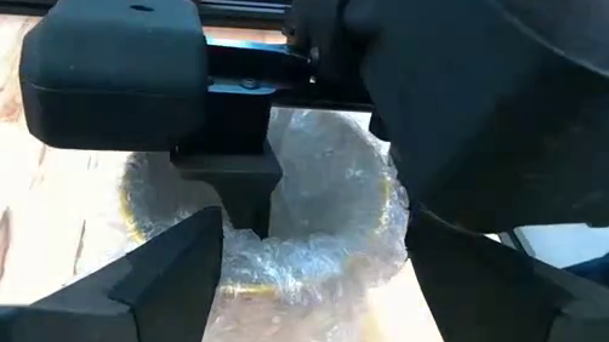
Is point (568, 180) nearer to the camera than point (56, 257), or the other way round?
Point (568, 180)
So how far away from us is point (562, 17) in this picture?
6.1 centimetres
Depth-wise, how much farther is point (214, 125) than point (519, 311)?
4.2 centimetres
Would you say point (180, 36) sits under 4 centimetres away from the camera? Reply YES or NO.
NO
